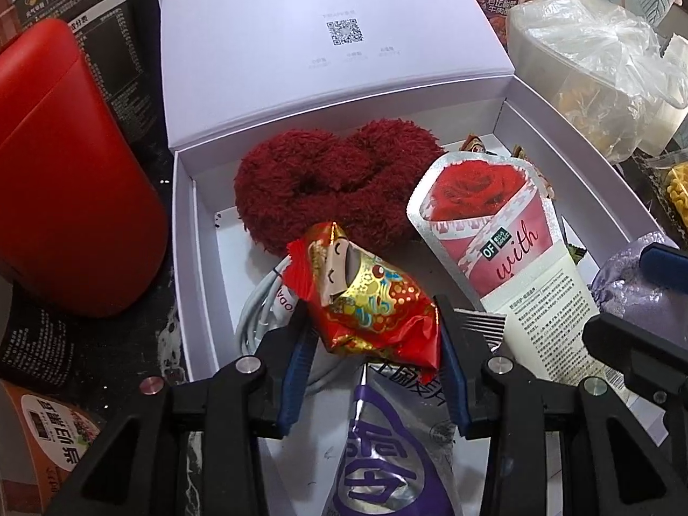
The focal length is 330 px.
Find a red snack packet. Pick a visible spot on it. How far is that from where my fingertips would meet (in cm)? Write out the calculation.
Where the fingertips would meet: at (369, 302), depth ≈ 13.1 cm
Red snack packet: at (367, 307), depth ≈ 9.7 cm
Forward = object depth - fingertip depth = 9.7 - 13.1 = -3.4 cm
Right of the fingertips ≈ -0.1 cm
Down from the fingertips ≈ -0.7 cm
Straight-line distance = √(forward² + right² + down²) = √((-3.4)² + (-0.1)² + (-0.7)²) = 3.5 cm
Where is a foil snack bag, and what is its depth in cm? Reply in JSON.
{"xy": [394, 487], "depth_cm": 8.0}
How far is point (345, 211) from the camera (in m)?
0.141
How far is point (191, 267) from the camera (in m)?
0.127
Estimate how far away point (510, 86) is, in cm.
20.3
